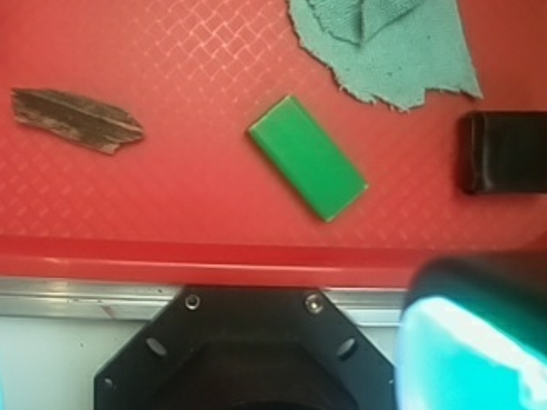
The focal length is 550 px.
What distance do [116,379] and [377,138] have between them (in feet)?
0.59

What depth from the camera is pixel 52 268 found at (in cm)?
26.7

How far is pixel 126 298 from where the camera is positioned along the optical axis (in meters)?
0.28

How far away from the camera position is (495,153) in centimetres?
29.2

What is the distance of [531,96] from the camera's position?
12.19 inches

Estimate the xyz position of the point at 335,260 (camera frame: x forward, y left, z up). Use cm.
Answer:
(28.9, -3.1, -2.8)

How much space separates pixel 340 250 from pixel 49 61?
182 mm

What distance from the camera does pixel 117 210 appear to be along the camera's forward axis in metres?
0.28

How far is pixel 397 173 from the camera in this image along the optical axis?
0.986 feet

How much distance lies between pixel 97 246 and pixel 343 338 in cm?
13.1

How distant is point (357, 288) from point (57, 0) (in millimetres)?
216

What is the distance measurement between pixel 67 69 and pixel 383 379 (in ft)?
0.73

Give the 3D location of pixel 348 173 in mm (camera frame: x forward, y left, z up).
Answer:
(287, -38, 16)

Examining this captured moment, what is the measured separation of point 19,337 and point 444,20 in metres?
0.28

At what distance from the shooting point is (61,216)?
27.7 cm

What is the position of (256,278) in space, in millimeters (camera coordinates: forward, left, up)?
(279, 8, -36)

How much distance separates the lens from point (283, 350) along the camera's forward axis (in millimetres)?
267

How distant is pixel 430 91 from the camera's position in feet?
0.99
